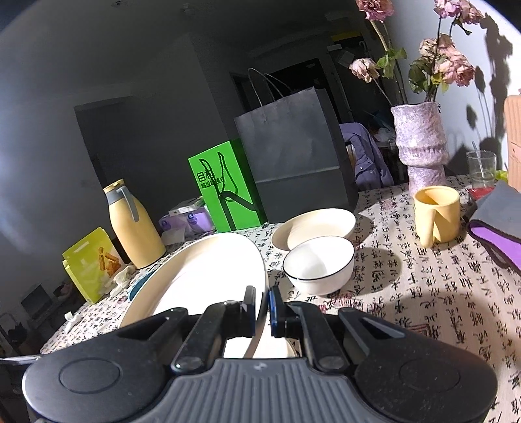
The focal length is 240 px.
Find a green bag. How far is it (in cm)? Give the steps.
Location: (221, 170)
Endpoints: (213, 147), (241, 228)
Size in the image = √((241 − 213)² + (228 − 147)²) = 86 px
Real size ≈ 27.0 cm
Depth = focal length × real size / size in the image = 240 × 27.0 / 86 = 75.3 cm
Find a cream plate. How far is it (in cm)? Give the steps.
Location: (324, 222)
Endpoints: (271, 237), (355, 218)
Size in the image = √((355 − 271)² + (237 − 218)²) = 86 px
Real size ≈ 19.9 cm
Depth = focal length × real size / size in the image = 240 × 19.9 / 86 = 55.5 cm
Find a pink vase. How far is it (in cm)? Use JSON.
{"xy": [420, 135], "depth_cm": 42.6}
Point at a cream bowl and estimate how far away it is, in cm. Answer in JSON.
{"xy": [319, 266], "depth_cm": 41.7}
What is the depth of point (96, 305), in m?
0.634
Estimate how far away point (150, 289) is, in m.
0.226
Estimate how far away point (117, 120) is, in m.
2.917
